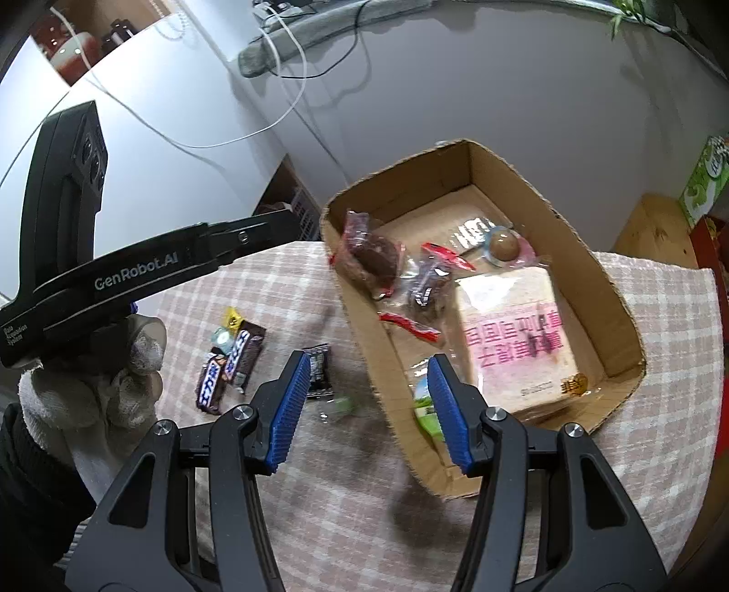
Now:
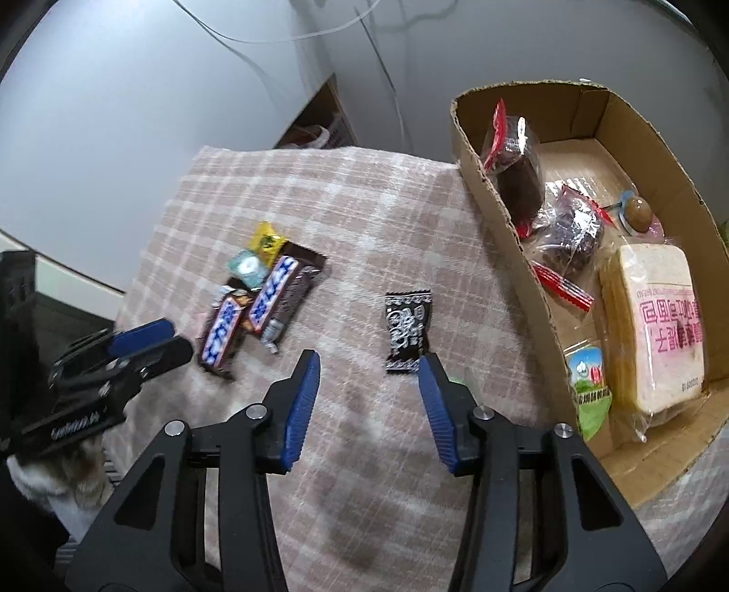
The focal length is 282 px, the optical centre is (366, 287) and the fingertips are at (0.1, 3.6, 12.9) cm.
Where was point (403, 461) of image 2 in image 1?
[325, 458]
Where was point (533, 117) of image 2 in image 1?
[403, 191]
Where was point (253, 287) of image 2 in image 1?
[226, 352]
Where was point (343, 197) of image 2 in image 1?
[277, 284]
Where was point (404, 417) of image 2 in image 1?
[321, 428]
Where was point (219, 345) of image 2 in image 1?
[209, 392]
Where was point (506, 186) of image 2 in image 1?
[366, 264]
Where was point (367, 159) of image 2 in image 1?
[292, 252]
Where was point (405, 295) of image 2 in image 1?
[313, 348]
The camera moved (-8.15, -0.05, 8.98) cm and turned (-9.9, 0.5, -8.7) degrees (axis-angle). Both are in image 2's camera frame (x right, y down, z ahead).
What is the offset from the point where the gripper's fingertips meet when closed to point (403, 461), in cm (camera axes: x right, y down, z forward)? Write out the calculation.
In image 1: (325, 458)
Lens distortion: too large to triangulate
Depth: about 14.7 cm
Right of the camera: about 2.3 cm
Down from the camera: about 10.6 cm
Offset = (right, down, depth) - fingertips = (2.3, 10.6, 14.7) - (0.1, 3.6, 12.9) = (2.2, 7.0, 1.8) cm
If I closed now, would that point be between the fingertips? no
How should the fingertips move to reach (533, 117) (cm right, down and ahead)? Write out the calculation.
In image 1: (403, 191)
Lens distortion: too large to triangulate
Depth: about 16.2 cm
Right of the camera: about 13.2 cm
Down from the camera: about -13.5 cm
Offset = (right, down, depth) - fingertips = (13.2, -13.5, 16.2) - (0.1, 3.6, 12.9) = (13.1, -17.1, 3.3) cm
If I closed now, would that point be between the fingertips? no
